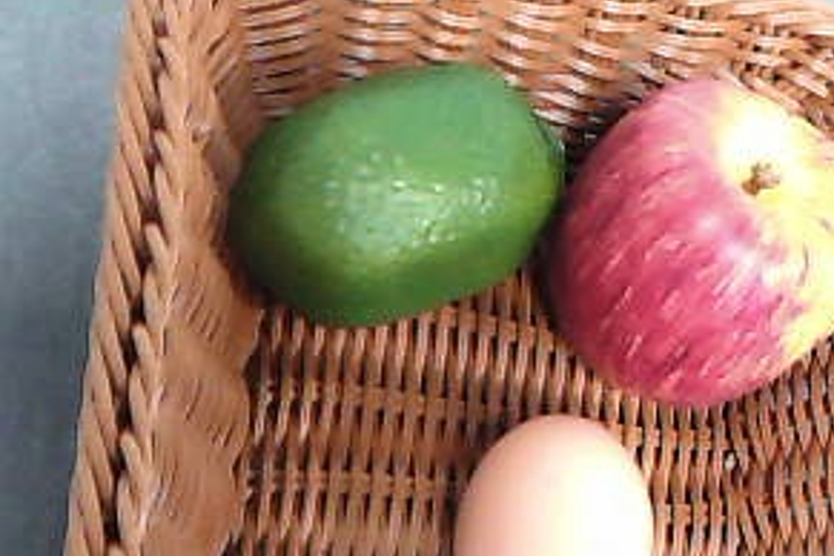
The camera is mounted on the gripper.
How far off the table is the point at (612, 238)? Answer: 2.5in
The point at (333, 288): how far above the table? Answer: 1.8in
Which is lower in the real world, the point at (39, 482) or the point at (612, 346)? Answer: the point at (39, 482)
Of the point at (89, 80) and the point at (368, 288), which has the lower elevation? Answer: the point at (89, 80)
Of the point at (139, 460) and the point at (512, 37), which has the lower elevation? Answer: the point at (512, 37)
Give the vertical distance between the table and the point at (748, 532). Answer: 0.6in
